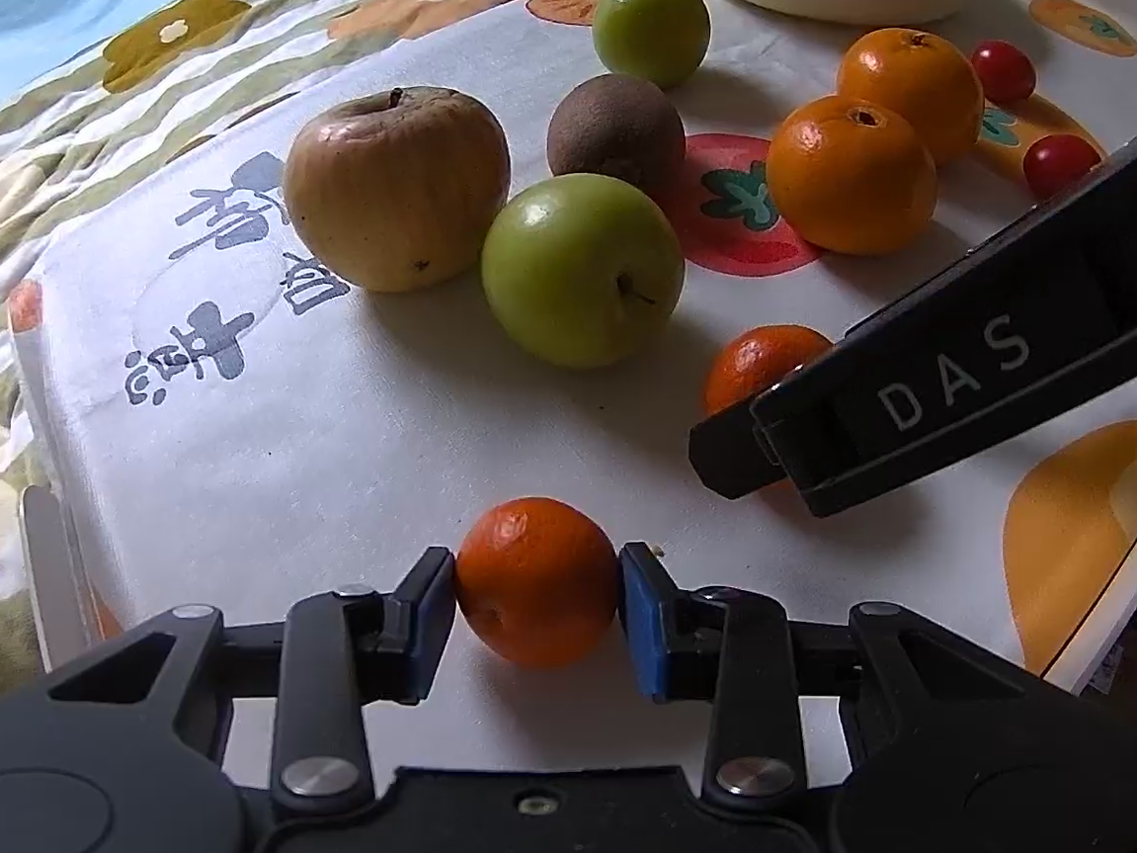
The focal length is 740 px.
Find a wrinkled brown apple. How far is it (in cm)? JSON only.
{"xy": [393, 183], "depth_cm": 20.3}
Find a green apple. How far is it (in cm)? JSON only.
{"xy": [580, 263], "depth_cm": 18.7}
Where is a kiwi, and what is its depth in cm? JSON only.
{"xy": [612, 125], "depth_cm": 24.2}
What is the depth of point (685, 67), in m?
0.296
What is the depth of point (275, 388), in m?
0.231
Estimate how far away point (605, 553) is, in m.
0.146
